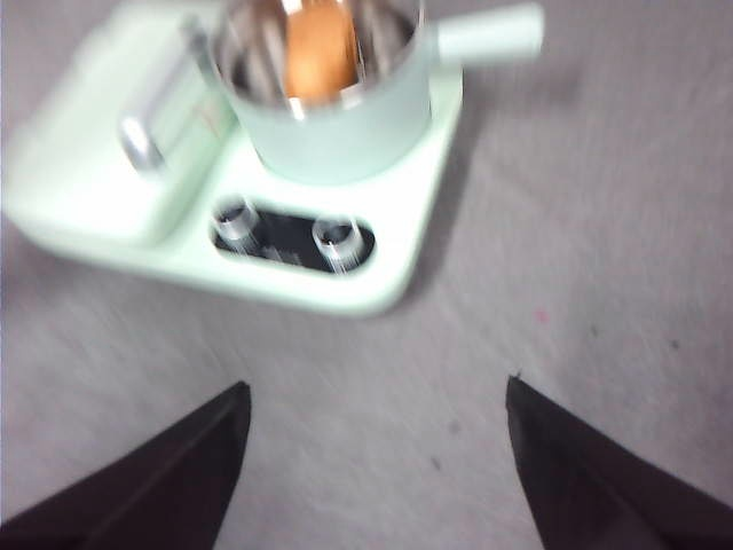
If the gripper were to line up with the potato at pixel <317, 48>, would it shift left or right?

Left.

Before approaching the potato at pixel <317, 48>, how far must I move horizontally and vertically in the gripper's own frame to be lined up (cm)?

4.1 centimeters to the left, 8.7 centimeters up.

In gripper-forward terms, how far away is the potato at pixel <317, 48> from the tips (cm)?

29.0 centimeters.

